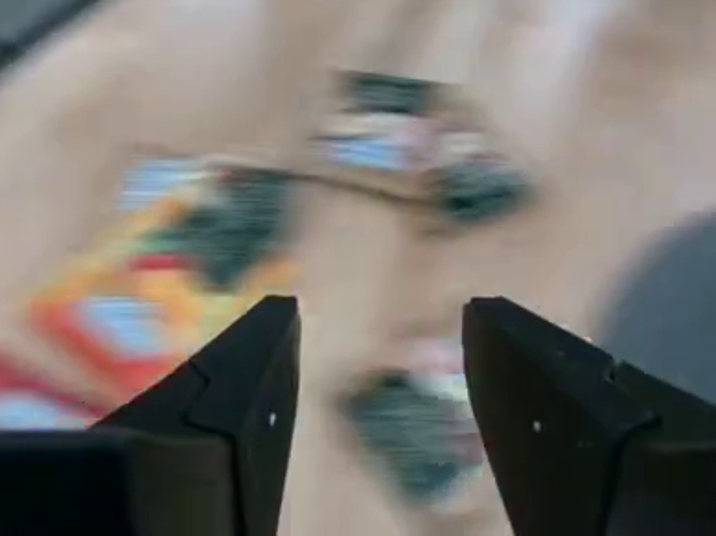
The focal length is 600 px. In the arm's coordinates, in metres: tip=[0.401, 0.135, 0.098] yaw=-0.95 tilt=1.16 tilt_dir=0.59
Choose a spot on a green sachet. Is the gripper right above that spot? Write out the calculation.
Green sachet: pixel (404, 140)
Spot straight below the gripper: (332, 512)
Gap right in the picture ≈ 0.036 m
Gap up in the picture ≈ 0.169 m
Picture right, in the arm's axes = (cos(yaw), sin(yaw)) = (cos(-0.95), sin(-0.95)) = (0.582, -0.813)
Picture up, in the arm's axes = (-sin(yaw), cos(yaw)) = (0.813, 0.582)
Move = gap right * picture right + gap up * picture up = 0.036 * (0.582, -0.813) + 0.169 * (0.813, 0.582) = (0.158, 0.069) m
Target = tip + move = (0.401, 0.135) + (0.158, 0.069) = (0.559, 0.204) m
Distance to move = sqrt(0.158^2 + 0.069^2) = 0.172 m
Lined up (within 0.02 m)? 0.172 >= 0.02, so no
